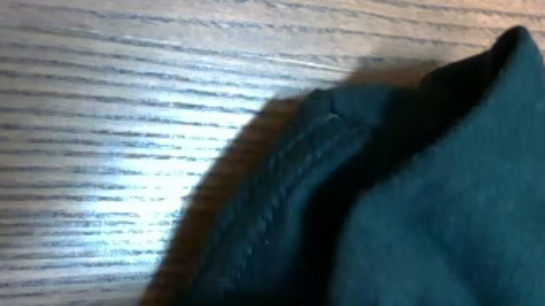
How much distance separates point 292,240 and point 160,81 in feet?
0.161

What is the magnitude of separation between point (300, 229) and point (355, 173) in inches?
0.82

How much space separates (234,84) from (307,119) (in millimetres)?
20

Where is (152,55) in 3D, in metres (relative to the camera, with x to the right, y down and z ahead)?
(-0.028, -0.023, 0.128)

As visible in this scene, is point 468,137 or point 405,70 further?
point 405,70

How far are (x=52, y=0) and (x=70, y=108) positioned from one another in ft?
0.079

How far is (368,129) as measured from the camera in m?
0.136

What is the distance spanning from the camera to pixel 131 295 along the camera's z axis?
0.123 meters

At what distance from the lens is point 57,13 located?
0.122m

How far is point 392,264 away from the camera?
12.3cm

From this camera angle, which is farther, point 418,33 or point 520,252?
point 418,33

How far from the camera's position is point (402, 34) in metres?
0.154

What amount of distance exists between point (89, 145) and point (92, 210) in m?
0.014

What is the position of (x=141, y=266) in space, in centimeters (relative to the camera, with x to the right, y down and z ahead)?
(-2.9, 2.6, 12.4)

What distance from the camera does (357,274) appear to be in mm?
117

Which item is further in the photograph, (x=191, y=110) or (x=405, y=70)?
(x=405, y=70)

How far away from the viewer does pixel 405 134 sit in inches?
5.46

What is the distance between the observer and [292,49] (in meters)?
0.141

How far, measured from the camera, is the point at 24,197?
11.7cm

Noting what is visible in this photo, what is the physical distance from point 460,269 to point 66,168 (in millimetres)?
97

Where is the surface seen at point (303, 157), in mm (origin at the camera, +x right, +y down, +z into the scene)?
(8, 1, 128)
